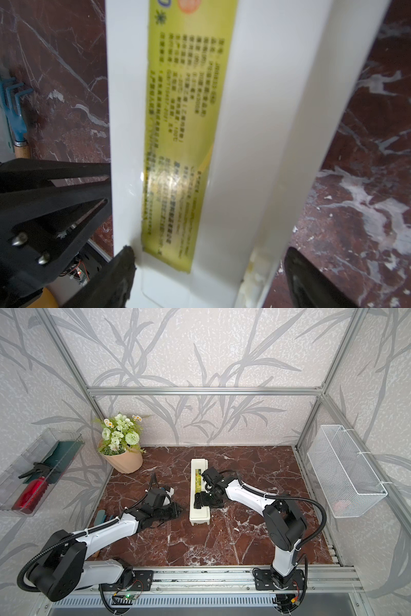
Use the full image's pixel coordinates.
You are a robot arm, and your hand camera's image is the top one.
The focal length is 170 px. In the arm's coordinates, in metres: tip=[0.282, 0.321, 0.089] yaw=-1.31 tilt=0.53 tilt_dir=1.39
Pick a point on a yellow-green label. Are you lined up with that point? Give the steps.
Yellow-green label: pixel (186, 120)
Going straight down, the gripper lands at: (208, 253)
Gap right in the image ≈ 0.000 m
Gap up in the image ≈ 0.068 m
Image right, in the arm's axes = (cos(yaw), sin(yaw)) = (cos(-1.31), sin(-1.31)) = (0.258, -0.966)
Image up, in the arm's axes = (-sin(yaw), cos(yaw)) = (0.966, 0.258)
Move = gap right × image right + gap up × image up = 0.000 × (0.258, -0.966) + 0.068 × (0.966, 0.258) = (0.066, 0.018) m
Goal = tip + move = (0.282, 0.321) + (0.066, 0.018) = (0.348, 0.339) m
Length of the move = √(0.066² + 0.018²) = 0.068 m
Lined up (within 0.02 m)? 0.068 ≥ 0.02, so no
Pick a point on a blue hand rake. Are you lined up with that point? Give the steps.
Blue hand rake: pixel (17, 123)
Going straight down, the gripper lands at: (208, 253)
Gap right in the image ≈ -0.437 m
Gap up in the image ≈ 0.043 m
Image right, in the arm's axes = (cos(yaw), sin(yaw)) = (cos(-1.31), sin(-1.31)) = (0.258, -0.966)
Image up, in the arm's axes = (-sin(yaw), cos(yaw)) = (0.966, 0.258)
Move = gap right × image right + gap up × image up = -0.437 × (0.258, -0.966) + 0.043 × (0.966, 0.258) = (-0.071, 0.433) m
Goal = tip + move = (0.282, 0.321) + (-0.071, 0.433) = (0.211, 0.754) m
Length of the move = √((-0.071)² + 0.433²) = 0.439 m
Lined up (within 0.02 m)? 0.439 ≥ 0.02, so no
